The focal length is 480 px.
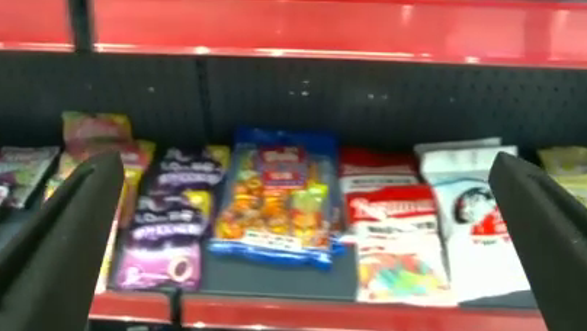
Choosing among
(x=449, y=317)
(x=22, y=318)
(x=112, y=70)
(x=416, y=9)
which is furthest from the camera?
(x=112, y=70)

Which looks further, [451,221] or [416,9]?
[451,221]

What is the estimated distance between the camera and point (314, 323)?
60.7 cm

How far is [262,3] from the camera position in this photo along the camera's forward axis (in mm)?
307

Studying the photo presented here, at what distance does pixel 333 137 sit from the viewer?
767mm

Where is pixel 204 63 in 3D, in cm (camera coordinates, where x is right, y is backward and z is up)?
(-13.1, -69.6, 14.7)

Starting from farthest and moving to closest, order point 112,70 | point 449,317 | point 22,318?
point 112,70 > point 449,317 > point 22,318

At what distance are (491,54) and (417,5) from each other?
0.193 ft

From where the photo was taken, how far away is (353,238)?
64.9cm

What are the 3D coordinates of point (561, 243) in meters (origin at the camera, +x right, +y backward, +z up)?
(0.055, -0.099, -0.016)

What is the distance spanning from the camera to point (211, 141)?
796mm

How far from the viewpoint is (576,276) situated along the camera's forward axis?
0.094m

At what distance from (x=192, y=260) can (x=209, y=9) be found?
39.2cm

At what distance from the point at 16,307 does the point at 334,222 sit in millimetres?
604

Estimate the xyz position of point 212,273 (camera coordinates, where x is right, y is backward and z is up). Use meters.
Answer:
(-0.107, -0.618, -0.144)

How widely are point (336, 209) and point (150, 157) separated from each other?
0.999 ft

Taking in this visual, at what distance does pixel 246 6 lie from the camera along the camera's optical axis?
0.308 meters

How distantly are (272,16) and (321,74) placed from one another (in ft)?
1.319

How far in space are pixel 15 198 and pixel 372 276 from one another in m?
0.530

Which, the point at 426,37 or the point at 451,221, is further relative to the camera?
the point at 451,221

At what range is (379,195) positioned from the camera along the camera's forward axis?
67.6cm

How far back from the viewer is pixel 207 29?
313 millimetres

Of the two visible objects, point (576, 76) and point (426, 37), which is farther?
point (576, 76)
